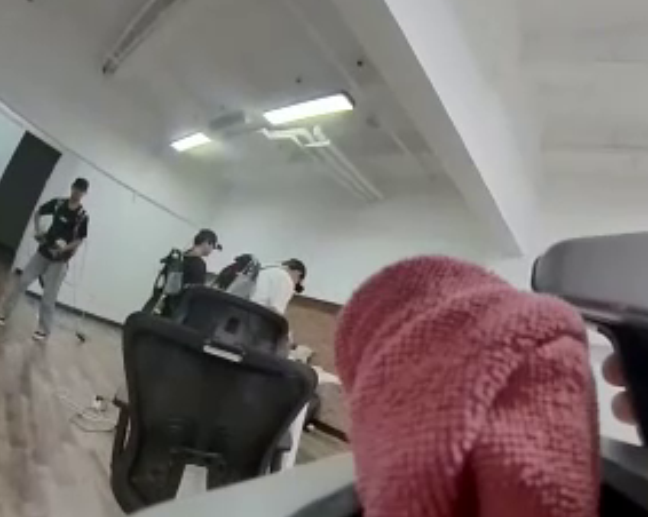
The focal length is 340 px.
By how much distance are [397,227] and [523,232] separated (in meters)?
1.60

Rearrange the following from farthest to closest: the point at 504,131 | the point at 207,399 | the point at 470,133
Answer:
the point at 504,131 → the point at 470,133 → the point at 207,399

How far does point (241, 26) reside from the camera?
3218 millimetres

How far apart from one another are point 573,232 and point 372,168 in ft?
8.33

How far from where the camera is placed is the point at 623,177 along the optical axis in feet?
7.25

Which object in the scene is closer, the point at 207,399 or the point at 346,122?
the point at 207,399

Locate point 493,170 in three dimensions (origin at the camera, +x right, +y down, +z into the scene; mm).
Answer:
(974, -550, 1856)

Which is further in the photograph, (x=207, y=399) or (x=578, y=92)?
(x=578, y=92)

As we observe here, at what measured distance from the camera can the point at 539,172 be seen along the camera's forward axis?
2.59 metres

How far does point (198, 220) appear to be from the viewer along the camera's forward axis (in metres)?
6.21

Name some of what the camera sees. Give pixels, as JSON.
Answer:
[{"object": "folded red terry cloth", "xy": [468, 399]}]

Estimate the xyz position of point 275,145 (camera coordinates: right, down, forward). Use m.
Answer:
(-0.665, -1.427, 4.600)

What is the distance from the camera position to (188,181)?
6.00 meters

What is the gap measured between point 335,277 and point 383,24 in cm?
317.7

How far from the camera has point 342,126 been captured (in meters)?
3.71

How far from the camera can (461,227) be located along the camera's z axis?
128.59 inches

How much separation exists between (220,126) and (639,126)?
14.027ft

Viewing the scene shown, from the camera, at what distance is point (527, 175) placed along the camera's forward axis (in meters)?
2.33
